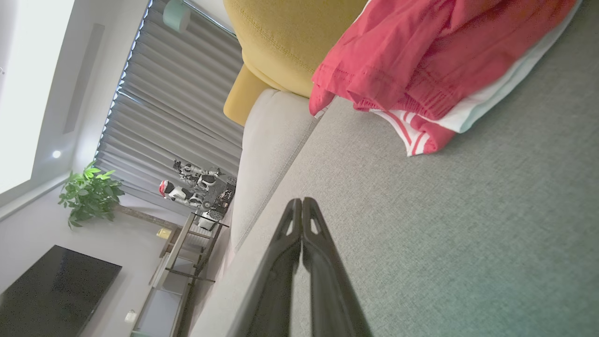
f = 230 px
How far are the spot at pixel <247, 274> and the spot at pixel <147, 111> from each other, in m?
=> 3.81
How far are the spot at pixel <51, 81> and the spot at pixel <351, 150> from each other, in m?
=> 3.52
How far are the spot at pixel <121, 18> and the spot at pixel <419, 118> from each other, in m?
=> 3.98
If you measured from the camera, how much farther would the spot at pixel <147, 111> be than the spot at pixel <51, 81>, in m?
=> 1.01
the camera and the spot at pixel <247, 274> more than 0.3 meters apart? Answer yes or no.
=> Yes.
Distance of the spot at pixel <228, 31> from the lens, in m?
=> 3.14
